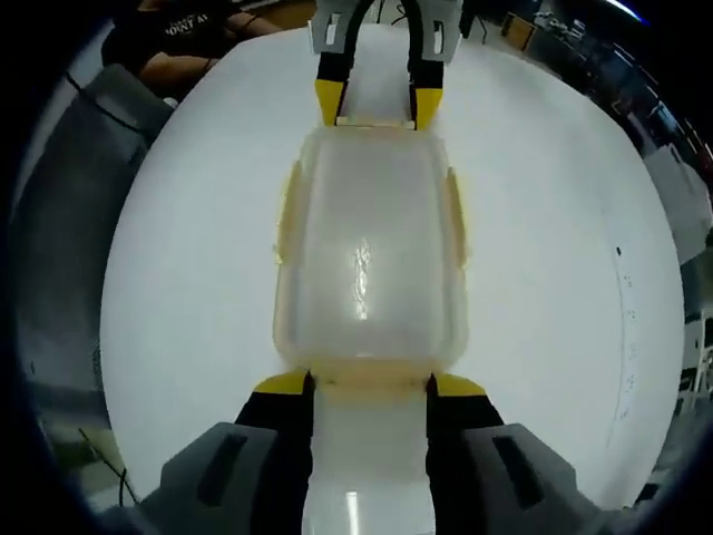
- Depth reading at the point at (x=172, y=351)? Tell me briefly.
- Maybe 12.4 cm.
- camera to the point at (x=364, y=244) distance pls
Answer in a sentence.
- It's 13.8 cm away.
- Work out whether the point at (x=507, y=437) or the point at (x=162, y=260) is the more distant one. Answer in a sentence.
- The point at (x=162, y=260) is deeper.
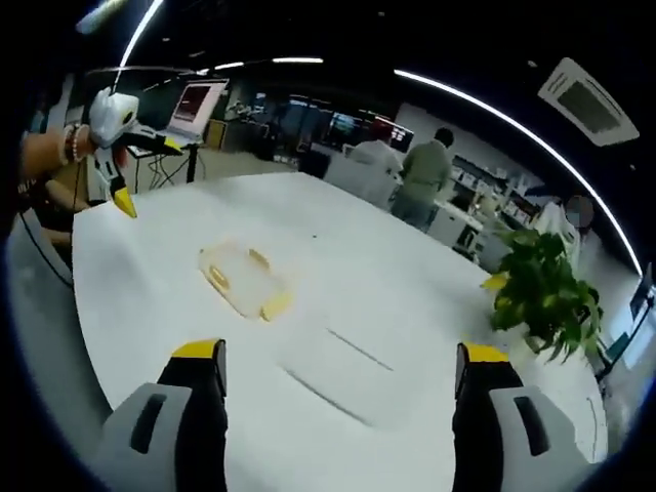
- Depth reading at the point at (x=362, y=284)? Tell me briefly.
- Maybe 48.9 cm.
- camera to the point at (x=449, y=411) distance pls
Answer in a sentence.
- It's 25.2 cm away.
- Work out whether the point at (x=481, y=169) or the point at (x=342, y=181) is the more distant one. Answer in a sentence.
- The point at (x=481, y=169) is deeper.
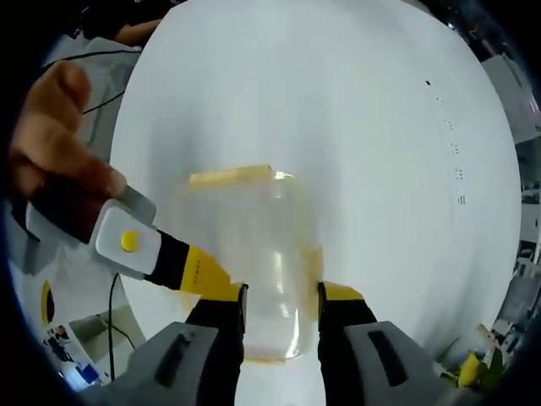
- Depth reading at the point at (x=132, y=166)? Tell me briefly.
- Maybe 20.9 cm.
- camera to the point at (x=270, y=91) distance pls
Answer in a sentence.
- It's 19.2 cm away.
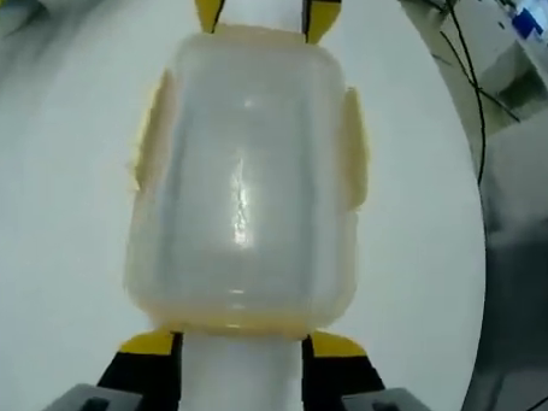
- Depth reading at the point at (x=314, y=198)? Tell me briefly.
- Maybe 18.1 cm.
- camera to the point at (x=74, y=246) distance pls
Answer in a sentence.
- It's 15.7 cm away.
